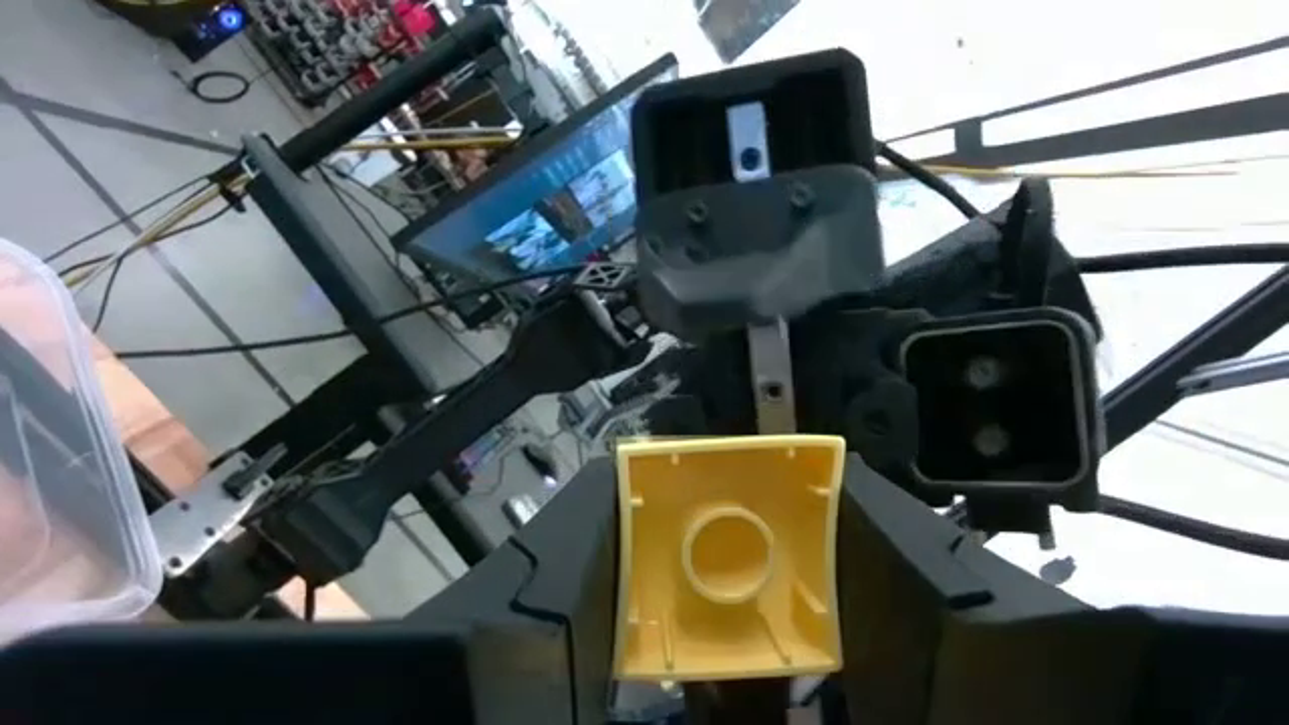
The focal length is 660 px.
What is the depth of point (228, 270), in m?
2.583
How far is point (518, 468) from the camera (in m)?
1.319
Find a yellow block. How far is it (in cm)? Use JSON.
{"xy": [728, 500], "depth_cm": 9.3}
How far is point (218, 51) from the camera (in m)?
4.119
